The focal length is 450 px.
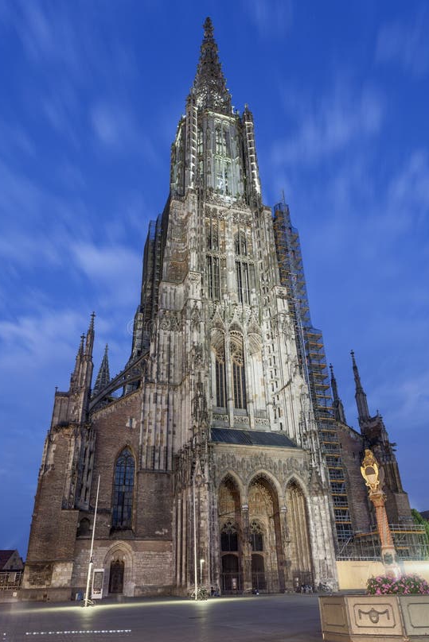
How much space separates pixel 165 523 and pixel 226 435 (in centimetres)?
703

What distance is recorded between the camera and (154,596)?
93.4 ft

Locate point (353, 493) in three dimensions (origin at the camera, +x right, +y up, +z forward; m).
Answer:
(11.88, -14.75, 38.61)

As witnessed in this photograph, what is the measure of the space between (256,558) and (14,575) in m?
22.1

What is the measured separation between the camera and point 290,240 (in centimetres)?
5091

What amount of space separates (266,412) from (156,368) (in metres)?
9.40

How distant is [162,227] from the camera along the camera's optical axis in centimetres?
5284

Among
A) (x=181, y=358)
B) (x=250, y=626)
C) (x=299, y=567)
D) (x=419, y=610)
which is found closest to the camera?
(x=419, y=610)

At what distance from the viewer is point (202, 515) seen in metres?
26.1

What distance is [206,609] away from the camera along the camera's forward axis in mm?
17201

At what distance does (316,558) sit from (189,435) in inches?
439

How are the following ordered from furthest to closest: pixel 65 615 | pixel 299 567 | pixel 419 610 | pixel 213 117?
1. pixel 213 117
2. pixel 299 567
3. pixel 65 615
4. pixel 419 610

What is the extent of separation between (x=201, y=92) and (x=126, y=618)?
55494 millimetres

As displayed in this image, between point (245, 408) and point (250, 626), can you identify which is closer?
point (250, 626)

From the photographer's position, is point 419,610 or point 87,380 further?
point 87,380

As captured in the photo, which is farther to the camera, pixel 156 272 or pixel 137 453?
pixel 156 272

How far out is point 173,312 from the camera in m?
37.7

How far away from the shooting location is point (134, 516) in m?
30.6

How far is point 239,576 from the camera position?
2833cm

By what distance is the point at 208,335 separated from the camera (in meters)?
36.2

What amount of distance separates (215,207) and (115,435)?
23023 millimetres

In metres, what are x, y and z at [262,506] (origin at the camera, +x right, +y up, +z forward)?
(3.35, -13.02, 31.78)

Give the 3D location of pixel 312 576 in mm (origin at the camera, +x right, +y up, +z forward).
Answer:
(6134, -16021, 28399)
